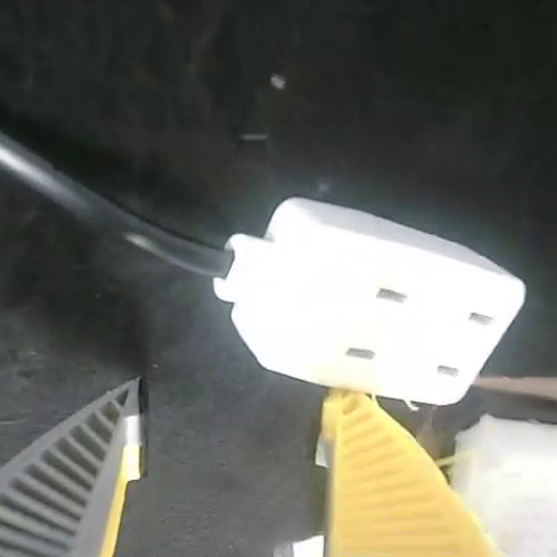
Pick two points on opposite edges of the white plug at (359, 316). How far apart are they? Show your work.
Actual size ≈ 3.3 cm
Edge pixels: (336, 386), (392, 222)
Size in the image = √((392 - 336)² + (386 - 222)²) = 173 px
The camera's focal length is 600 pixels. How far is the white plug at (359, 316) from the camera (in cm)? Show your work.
Depth = focal length × actual size / size in the image = 600 × 3.3 / 173 = 11.4 cm
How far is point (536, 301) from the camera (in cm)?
14.3
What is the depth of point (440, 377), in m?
0.121
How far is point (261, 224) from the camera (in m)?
0.118
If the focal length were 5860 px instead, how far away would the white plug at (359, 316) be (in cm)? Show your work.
Depth = focal length × actual size / size in the image = 5860 × 3.3 / 173 = 111.8 cm
